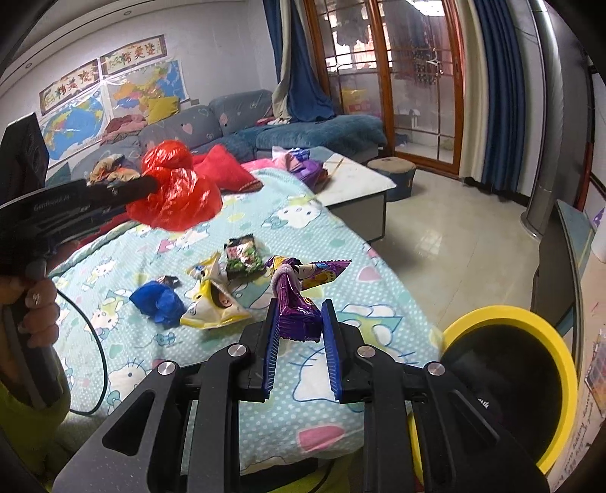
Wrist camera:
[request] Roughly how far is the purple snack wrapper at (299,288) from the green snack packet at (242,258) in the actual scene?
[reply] roughly 19.6 centimeters
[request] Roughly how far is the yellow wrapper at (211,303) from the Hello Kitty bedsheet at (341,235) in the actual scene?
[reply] roughly 19.8 centimeters
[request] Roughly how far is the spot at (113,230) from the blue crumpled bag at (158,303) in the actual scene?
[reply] roughly 44.6 centimeters
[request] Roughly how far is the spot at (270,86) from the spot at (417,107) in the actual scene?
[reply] roughly 200.5 centimeters
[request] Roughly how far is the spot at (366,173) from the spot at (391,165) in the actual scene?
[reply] roughly 72.4 centimeters
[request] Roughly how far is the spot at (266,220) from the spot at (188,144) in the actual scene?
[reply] roughly 242.7 centimeters
